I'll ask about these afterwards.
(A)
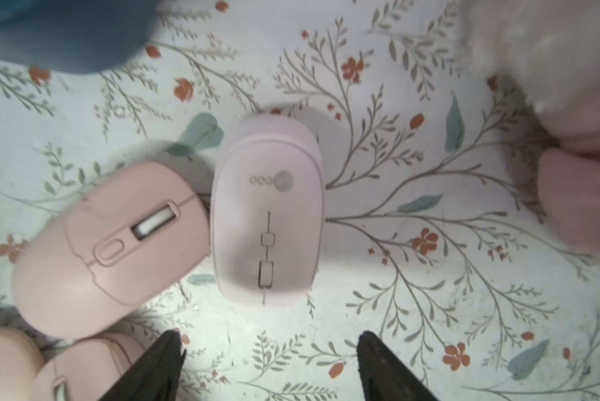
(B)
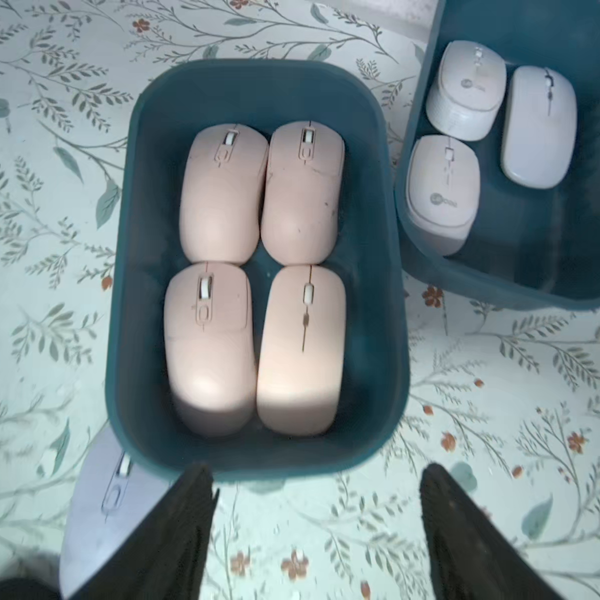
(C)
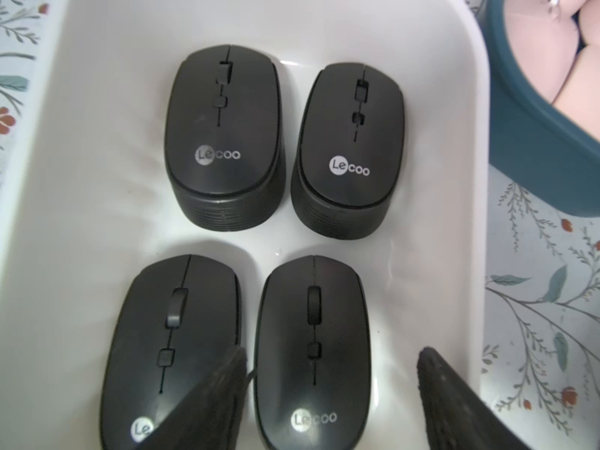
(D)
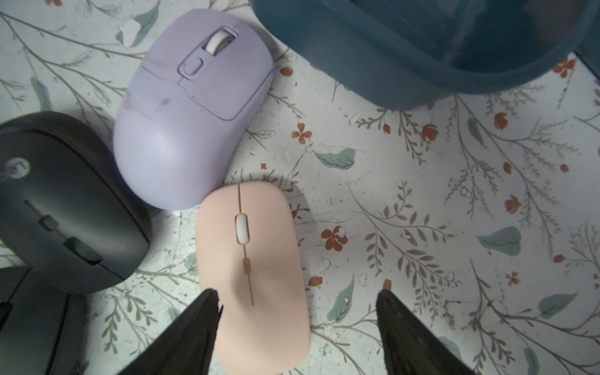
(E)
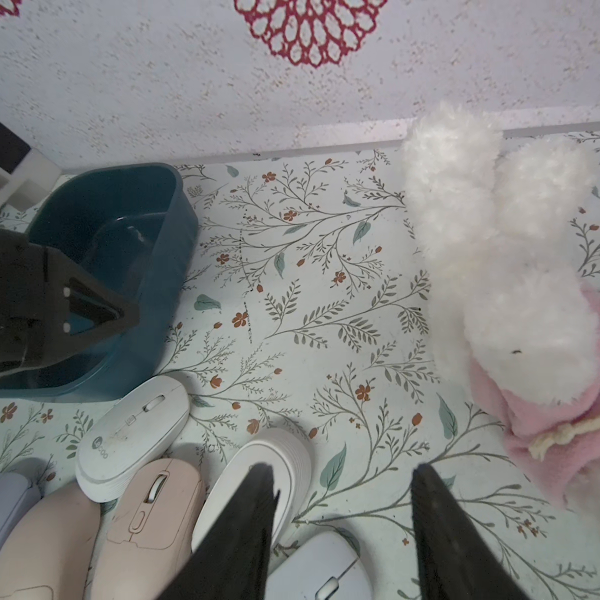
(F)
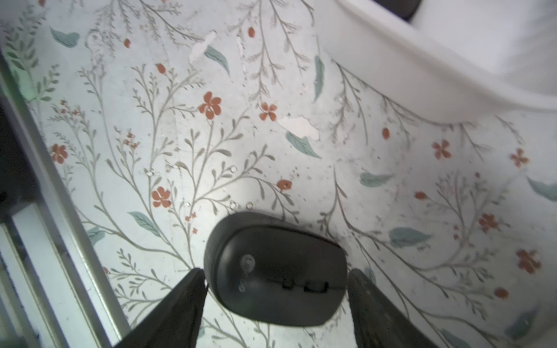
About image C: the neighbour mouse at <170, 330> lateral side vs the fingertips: left
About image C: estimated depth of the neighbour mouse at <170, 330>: 4.6 inches
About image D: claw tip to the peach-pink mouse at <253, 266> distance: 1.4 inches
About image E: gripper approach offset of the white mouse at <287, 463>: 4.1 inches
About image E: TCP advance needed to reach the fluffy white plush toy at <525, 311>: 2.1 inches
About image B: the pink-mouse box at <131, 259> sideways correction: left by 4.6 inches
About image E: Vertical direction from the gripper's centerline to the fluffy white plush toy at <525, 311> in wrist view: up
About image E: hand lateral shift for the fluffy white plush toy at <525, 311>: right by 2.8 inches
